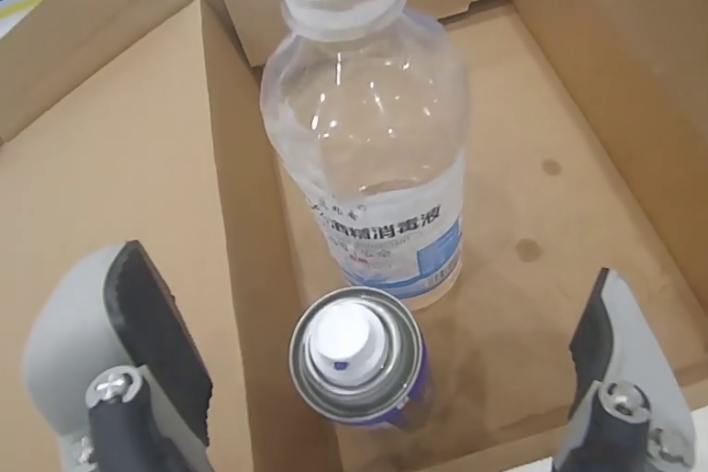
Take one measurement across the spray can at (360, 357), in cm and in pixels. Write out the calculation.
True span ≈ 4.3 cm
Edge pixels: (288, 357), (426, 357)
Span in pixels = 426 - 288 = 138 px
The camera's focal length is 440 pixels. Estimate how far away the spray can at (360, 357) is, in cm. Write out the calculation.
Distance from the camera = focal length · true span / span in pixels = 440 · 4.3 / 138 = 13.7 cm
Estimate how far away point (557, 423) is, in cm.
20.2
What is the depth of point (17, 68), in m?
0.303
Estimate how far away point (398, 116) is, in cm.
11.9
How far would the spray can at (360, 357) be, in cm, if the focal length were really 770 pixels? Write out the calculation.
Distance from the camera = focal length · true span / span in pixels = 770 · 4.3 / 138 = 24.0 cm
